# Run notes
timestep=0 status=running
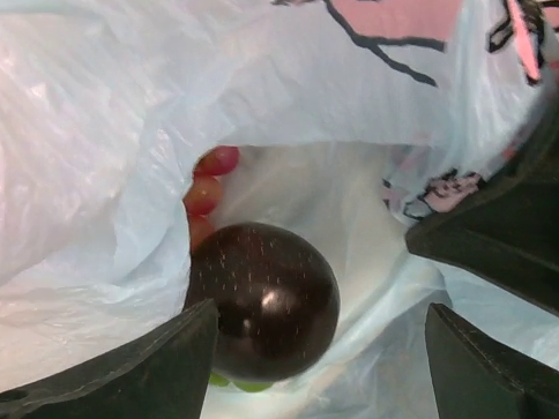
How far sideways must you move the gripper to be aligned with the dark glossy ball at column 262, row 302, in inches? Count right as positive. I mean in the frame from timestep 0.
-0.9
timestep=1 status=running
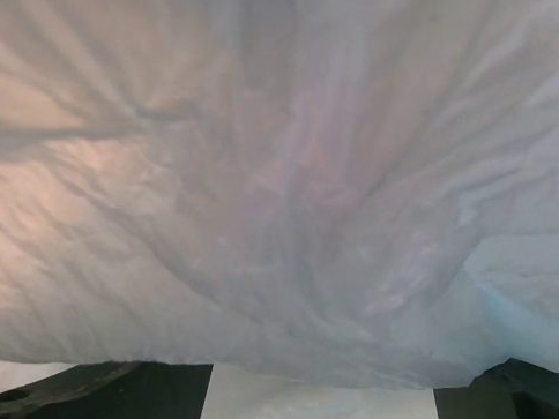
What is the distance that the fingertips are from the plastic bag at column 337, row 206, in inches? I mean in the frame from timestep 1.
2.6
